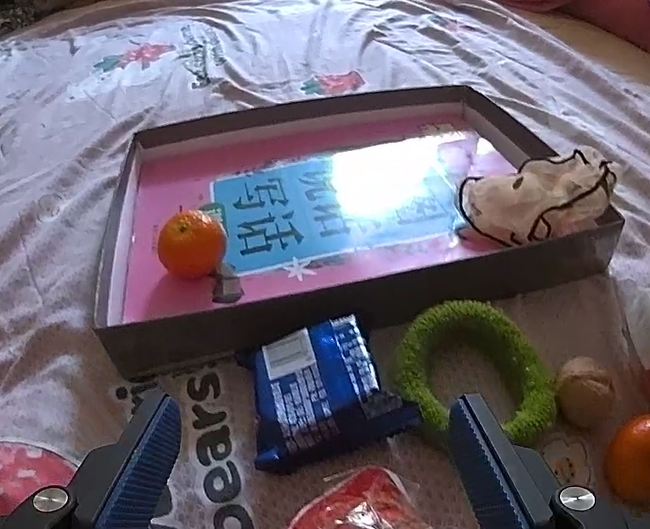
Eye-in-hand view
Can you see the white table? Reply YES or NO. NO
